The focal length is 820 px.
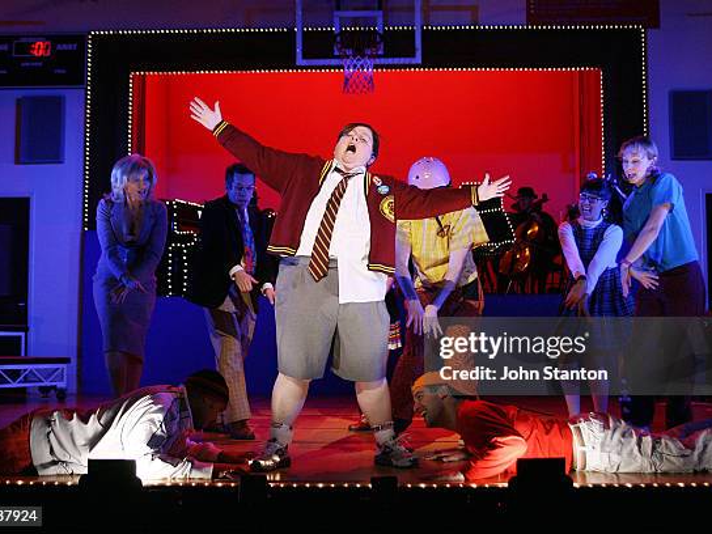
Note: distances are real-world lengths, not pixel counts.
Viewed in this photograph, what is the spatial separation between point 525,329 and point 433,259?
3.45m

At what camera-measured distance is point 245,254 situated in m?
4.81

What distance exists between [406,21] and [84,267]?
4.10m

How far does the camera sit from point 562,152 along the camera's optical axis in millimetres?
11733

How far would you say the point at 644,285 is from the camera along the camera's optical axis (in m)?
4.31

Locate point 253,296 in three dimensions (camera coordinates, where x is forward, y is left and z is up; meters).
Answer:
(4.92, 0.62, -0.18)

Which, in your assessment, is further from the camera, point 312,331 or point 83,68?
point 83,68

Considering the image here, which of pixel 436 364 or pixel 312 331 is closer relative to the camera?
pixel 312 331

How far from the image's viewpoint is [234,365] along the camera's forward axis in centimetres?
475

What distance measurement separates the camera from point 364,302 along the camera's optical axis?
11.8 feet

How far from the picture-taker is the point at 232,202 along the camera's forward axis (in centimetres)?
482

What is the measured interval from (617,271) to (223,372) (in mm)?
2274

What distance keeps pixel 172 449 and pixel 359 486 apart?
86cm

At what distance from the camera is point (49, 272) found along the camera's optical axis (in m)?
8.34

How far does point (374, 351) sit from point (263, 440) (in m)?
1.28

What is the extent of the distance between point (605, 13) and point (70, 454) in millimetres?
6656

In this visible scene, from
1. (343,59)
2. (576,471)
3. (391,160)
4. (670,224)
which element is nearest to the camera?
(576,471)

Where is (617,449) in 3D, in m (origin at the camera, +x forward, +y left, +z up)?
(3.47, -1.10, -0.77)

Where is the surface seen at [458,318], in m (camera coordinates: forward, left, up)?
(4.37, -0.55, -0.28)

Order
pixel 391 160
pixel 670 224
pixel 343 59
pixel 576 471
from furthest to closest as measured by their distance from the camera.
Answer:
pixel 391 160 → pixel 343 59 → pixel 670 224 → pixel 576 471

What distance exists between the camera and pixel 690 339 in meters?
4.29

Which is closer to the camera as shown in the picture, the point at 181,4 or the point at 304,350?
the point at 304,350

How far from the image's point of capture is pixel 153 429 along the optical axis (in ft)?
10.8
